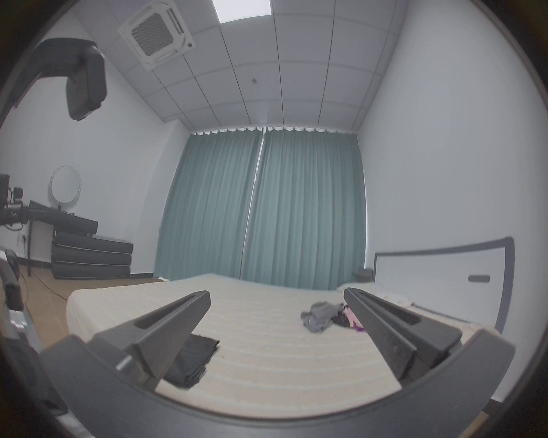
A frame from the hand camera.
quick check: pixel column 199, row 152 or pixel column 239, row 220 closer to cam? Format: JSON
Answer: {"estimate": "pixel column 239, row 220"}
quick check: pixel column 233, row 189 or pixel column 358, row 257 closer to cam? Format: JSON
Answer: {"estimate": "pixel column 358, row 257"}
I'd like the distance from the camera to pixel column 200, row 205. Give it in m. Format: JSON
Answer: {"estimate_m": 2.23}
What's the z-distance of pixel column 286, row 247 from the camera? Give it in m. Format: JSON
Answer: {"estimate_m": 1.96}
